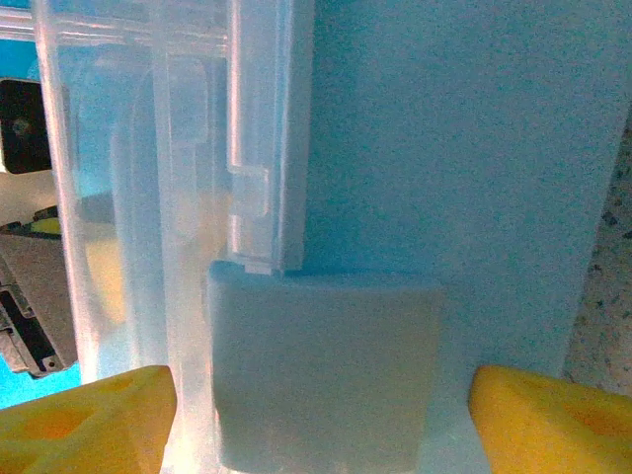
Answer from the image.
Question: What's the range from the camera to pixel (x=568, y=37)?
[a] 0.041 m [b] 0.074 m [c] 0.023 m
Answer: [b] 0.074 m

Question: Roughly how far is pixel (x=511, y=290) from pixel (x=568, y=37) in the actual scene?
[a] 0.030 m [b] 0.051 m
Answer: [b] 0.051 m

Question: Camera-to-pixel (x=431, y=34) range?
[a] 0.107 m [b] 0.159 m [c] 0.049 m [d] 0.072 m
Answer: [d] 0.072 m

Question: In this picture, how far from the camera is pixel (x=232, y=329)?
[a] 0.041 m [b] 0.075 m [c] 0.022 m [d] 0.139 m
Answer: [b] 0.075 m

Question: I wonder if pixel (x=594, y=268) is further away from the camera than pixel (x=511, y=290).
[a] Yes [b] No
Answer: [a] Yes

Question: Say how far pixel (x=261, y=186) is from pixel (x=431, y=34).
[a] 0.043 m [b] 0.020 m
Answer: [a] 0.043 m

Question: Please compute the straight-line distance between pixel (x=232, y=329) and pixel (x=343, y=120).
[a] 0.067 m [b] 0.046 m
Answer: [b] 0.046 m

